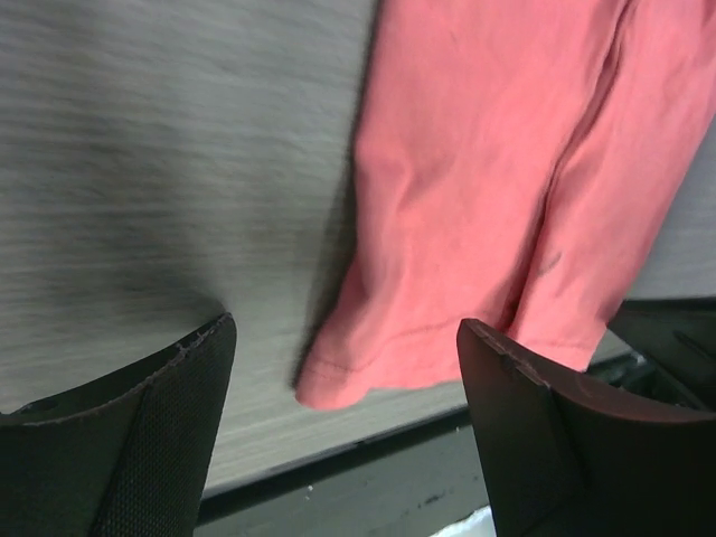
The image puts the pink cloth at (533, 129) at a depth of 0.19 meters.
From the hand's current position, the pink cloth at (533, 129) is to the right.
